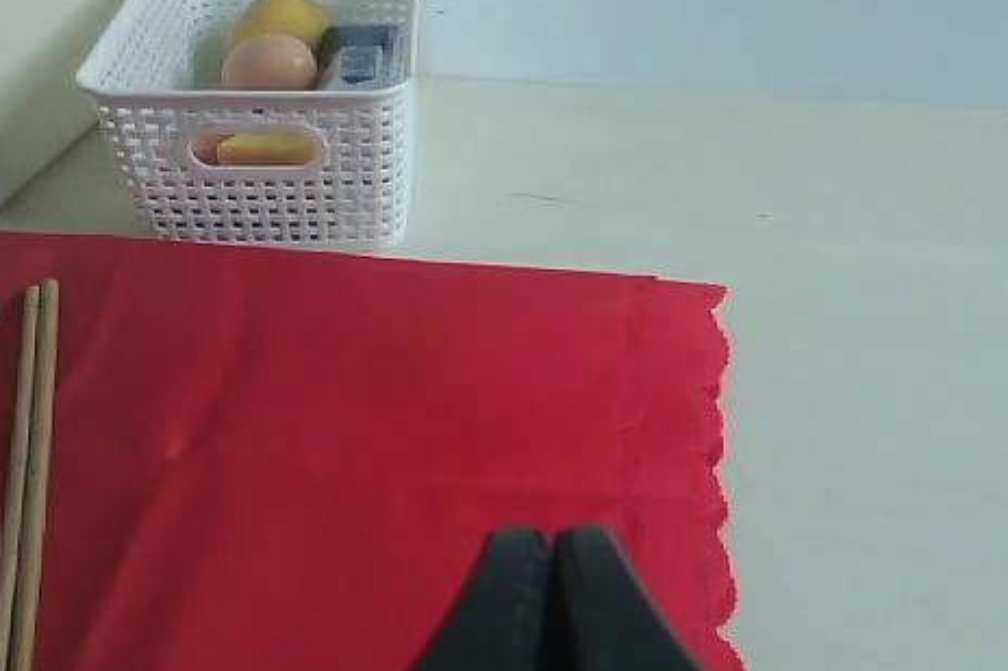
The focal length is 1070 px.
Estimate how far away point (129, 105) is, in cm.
46.9
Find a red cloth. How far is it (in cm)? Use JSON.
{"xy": [298, 435], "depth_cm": 41.7}
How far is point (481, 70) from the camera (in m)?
0.69
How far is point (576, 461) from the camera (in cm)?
40.8
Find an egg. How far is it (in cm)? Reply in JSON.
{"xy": [266, 61], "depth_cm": 57.6}
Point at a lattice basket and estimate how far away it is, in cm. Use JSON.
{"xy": [148, 72], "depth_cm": 56.3}
